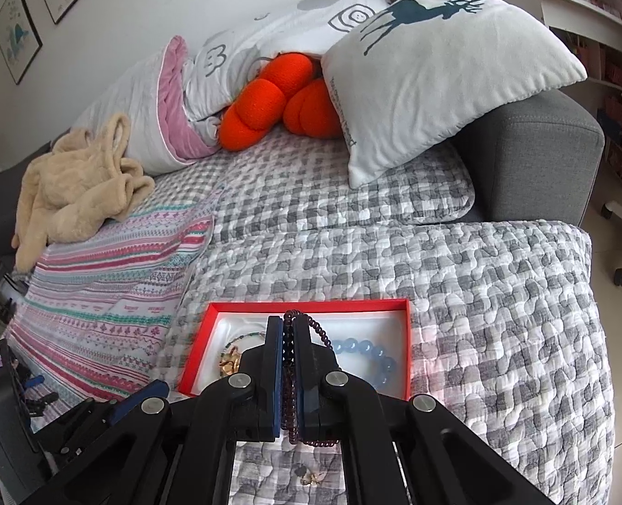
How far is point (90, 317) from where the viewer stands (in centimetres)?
46.4

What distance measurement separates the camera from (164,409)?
0.200ft

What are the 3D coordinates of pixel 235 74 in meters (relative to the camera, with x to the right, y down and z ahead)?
(-0.204, -0.507, 0.663)

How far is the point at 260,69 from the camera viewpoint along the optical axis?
1.998 ft

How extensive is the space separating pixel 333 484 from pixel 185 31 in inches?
50.97

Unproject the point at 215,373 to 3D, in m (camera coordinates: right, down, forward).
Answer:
(-0.083, 0.107, 0.221)

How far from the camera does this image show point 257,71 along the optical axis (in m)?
0.61

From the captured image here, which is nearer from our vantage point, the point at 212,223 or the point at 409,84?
the point at 409,84

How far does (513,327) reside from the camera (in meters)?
0.20

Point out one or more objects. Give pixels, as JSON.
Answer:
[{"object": "dark red bead strand", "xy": [289, 382]}]

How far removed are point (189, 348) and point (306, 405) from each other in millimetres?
268

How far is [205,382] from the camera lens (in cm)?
21.4

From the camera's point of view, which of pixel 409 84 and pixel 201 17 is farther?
pixel 201 17

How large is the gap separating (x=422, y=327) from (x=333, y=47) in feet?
1.74

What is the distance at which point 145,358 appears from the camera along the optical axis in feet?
1.13

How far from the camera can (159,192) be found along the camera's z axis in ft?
2.38

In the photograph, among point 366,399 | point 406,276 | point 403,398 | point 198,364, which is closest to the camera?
point 366,399

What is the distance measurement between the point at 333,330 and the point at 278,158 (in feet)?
1.55
